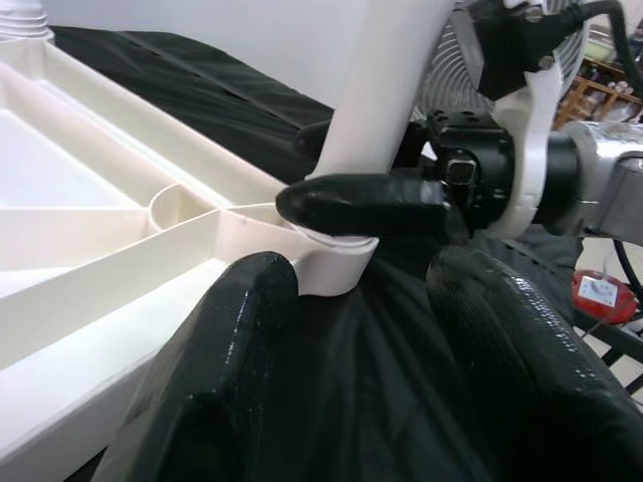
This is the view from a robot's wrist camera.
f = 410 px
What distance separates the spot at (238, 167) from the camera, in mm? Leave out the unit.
236

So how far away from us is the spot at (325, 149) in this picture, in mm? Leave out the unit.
204

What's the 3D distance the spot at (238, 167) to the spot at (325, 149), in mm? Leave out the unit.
59

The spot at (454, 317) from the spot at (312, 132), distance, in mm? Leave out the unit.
192

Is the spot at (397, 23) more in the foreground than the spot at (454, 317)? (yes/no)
No.

